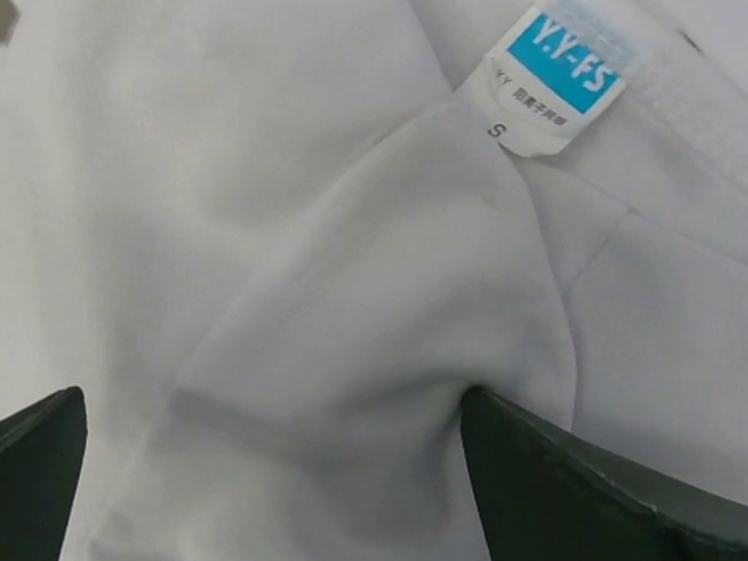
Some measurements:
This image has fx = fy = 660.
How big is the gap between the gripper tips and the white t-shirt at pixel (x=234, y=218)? 46 millimeters.
